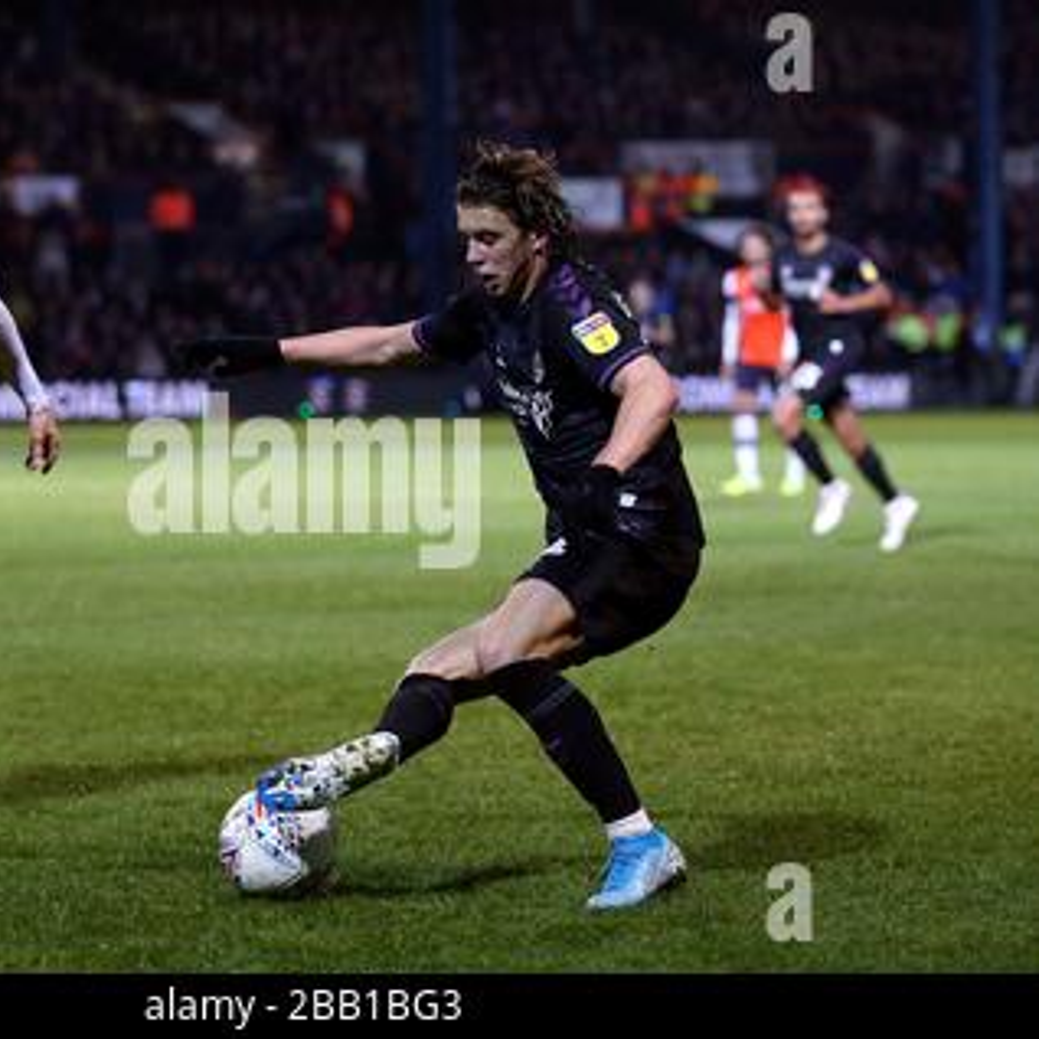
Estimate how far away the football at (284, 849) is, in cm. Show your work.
Opposite edges: (217, 842), (335, 842)
Actual span ~ 32.0 cm
Span in the image = 335 - 217 = 118 px
Focal length ~ 5430 px
Distance from the camera = focal length * actual span / span in the image = 5430 * 32.0 / 118 = 1472.5 cm
